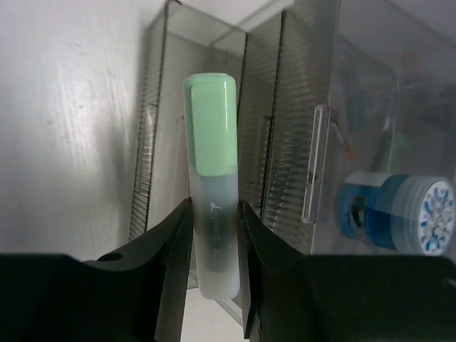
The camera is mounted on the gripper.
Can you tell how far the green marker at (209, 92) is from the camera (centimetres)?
The z-distance from the camera to the green marker at (209, 92) is 12.1 centimetres.

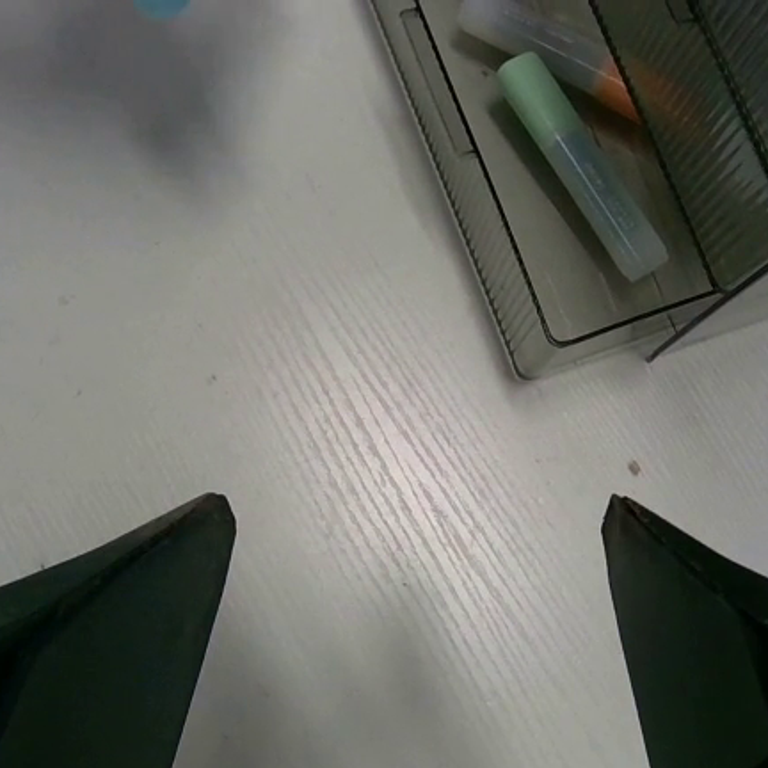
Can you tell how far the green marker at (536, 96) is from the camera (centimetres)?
The z-distance from the camera to the green marker at (536, 96) is 31.6 centimetres.

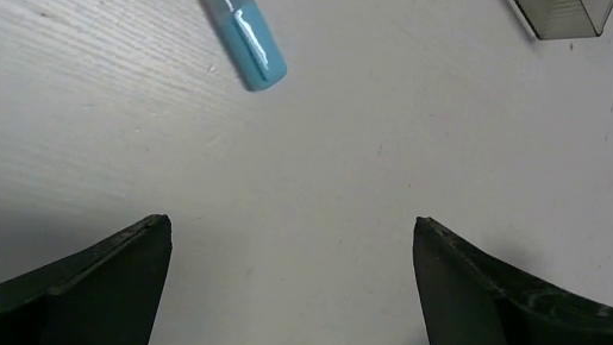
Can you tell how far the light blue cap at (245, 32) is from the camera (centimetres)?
The z-distance from the camera to the light blue cap at (245, 32) is 24.4 centimetres.

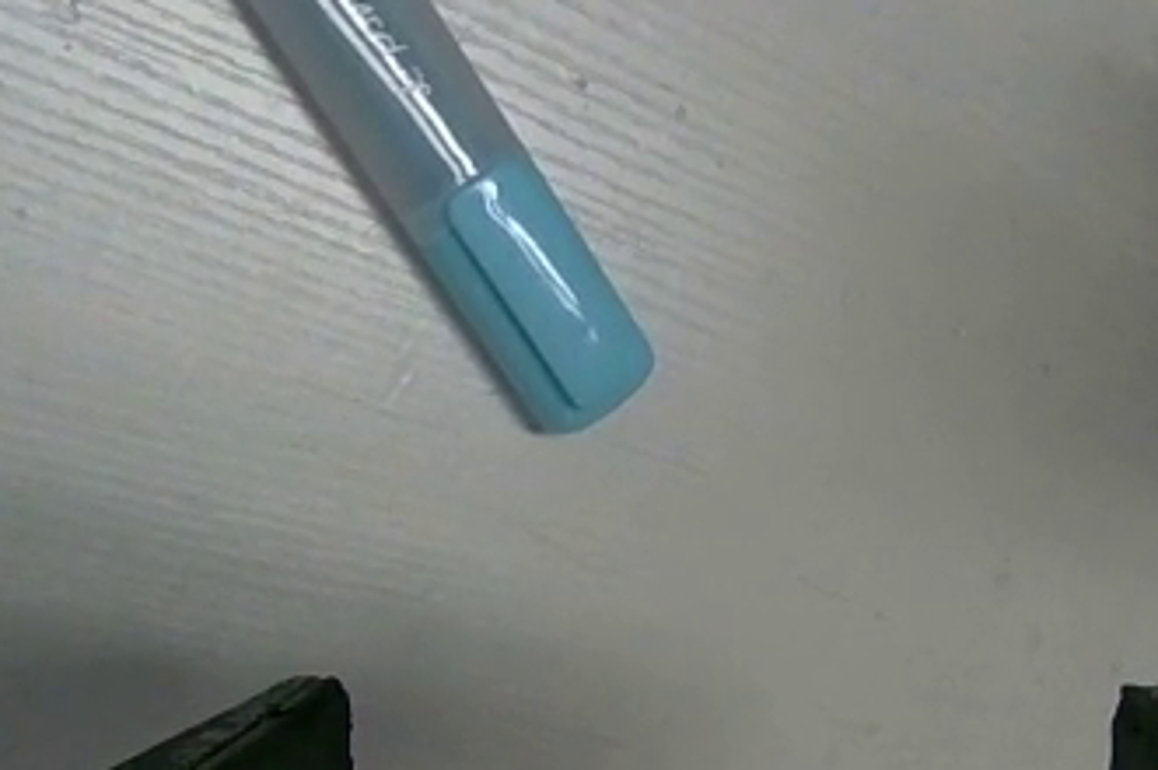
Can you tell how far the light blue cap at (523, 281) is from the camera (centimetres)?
The z-distance from the camera to the light blue cap at (523, 281) is 22.3 centimetres.

